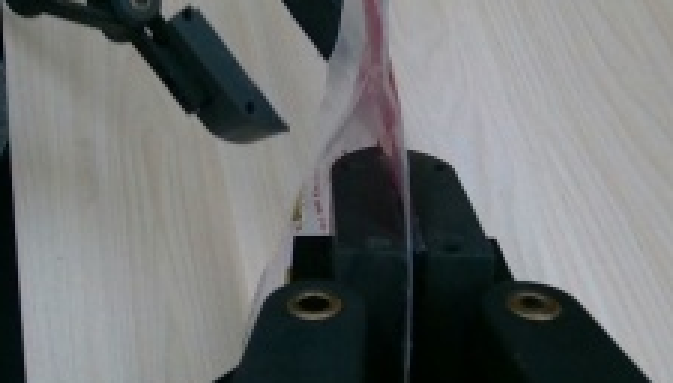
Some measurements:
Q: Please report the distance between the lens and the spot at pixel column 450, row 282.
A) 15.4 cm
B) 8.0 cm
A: B
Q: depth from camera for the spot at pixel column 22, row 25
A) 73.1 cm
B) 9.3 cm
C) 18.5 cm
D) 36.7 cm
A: D
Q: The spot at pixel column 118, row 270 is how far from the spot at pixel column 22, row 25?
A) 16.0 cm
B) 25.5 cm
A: A
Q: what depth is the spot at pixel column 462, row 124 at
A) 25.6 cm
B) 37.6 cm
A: B
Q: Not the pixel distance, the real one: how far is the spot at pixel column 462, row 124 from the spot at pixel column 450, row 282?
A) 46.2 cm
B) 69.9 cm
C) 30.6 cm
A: C
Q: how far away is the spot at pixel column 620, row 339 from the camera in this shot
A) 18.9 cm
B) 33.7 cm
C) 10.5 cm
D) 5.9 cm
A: B
